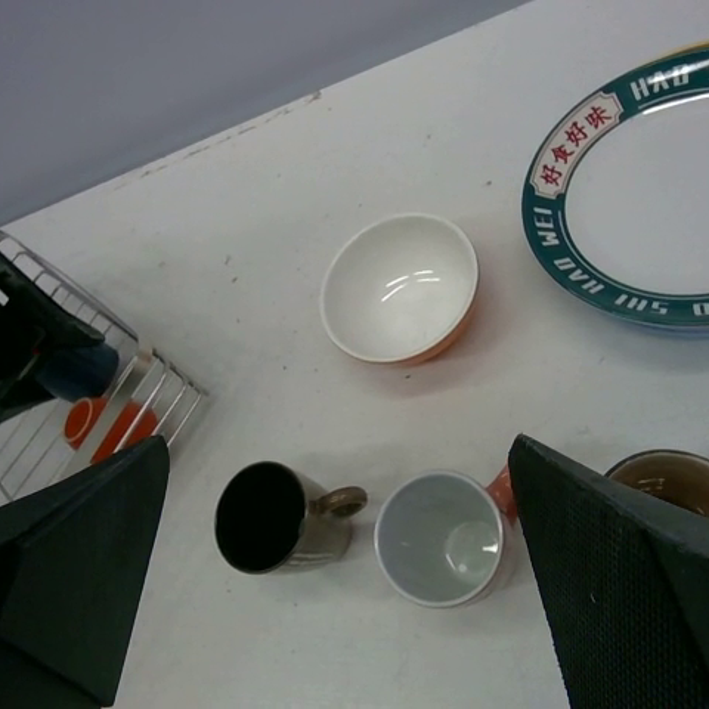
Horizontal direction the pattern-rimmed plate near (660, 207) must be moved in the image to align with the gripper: left.
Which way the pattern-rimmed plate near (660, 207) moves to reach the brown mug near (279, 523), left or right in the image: left.
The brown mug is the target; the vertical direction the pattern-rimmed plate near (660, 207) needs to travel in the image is down.
